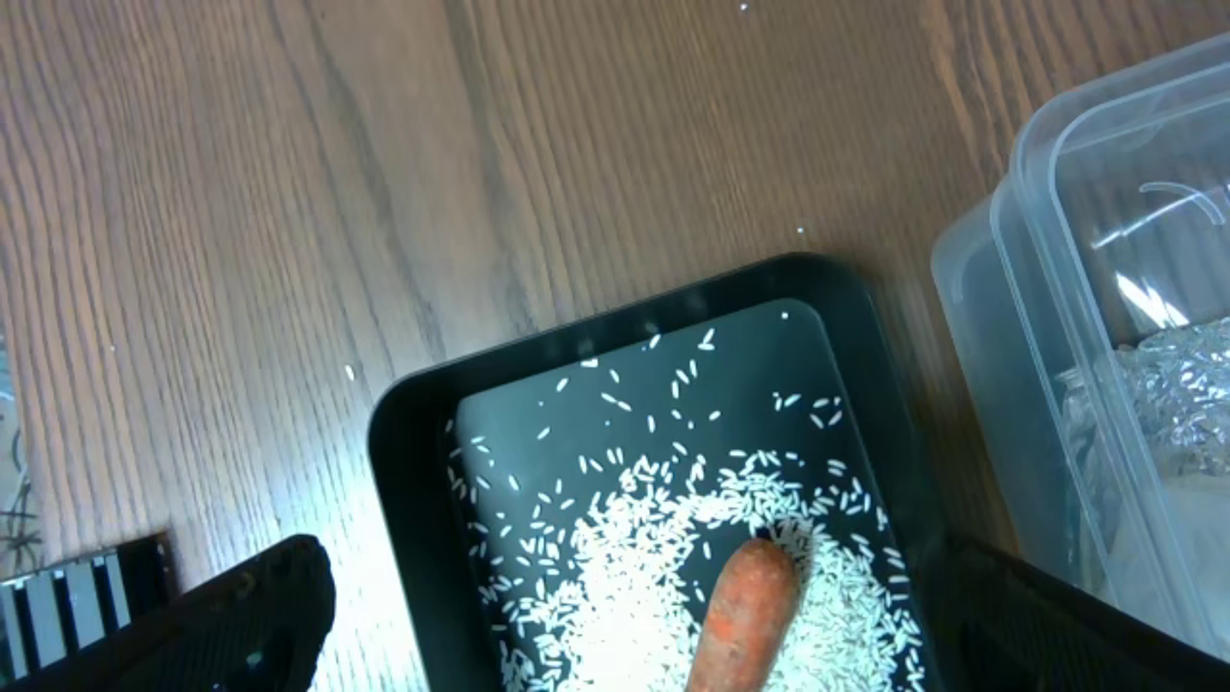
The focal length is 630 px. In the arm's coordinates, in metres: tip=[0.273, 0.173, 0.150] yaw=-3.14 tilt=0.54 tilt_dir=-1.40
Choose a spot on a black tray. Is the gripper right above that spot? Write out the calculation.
Black tray: at (416, 416)
Where the gripper would land: (655, 460)
Offset right in the image: about -0.096 m
Offset up in the image: about 0.017 m
Image right, in the arm's axes = (cos(yaw), sin(yaw)) = (cos(-3.14), sin(-3.14)) = (-1.000, -0.002)
Image up, in the arm's axes = (-sin(yaw), cos(yaw)) = (0.002, -1.000)
Move = offset right * image right + offset up * image up = -0.096 * (-1.000, -0.002) + 0.017 * (0.002, -1.000) = (0.096, -0.017) m
Target = tip + move = (0.273, 0.173) + (0.096, -0.017) = (0.369, 0.156) m
Distance to move = sqrt(0.096^2 + (-0.017)^2) = 0.097 m
Lined up (within 0.02 m)? 0.097 >= 0.02, so no
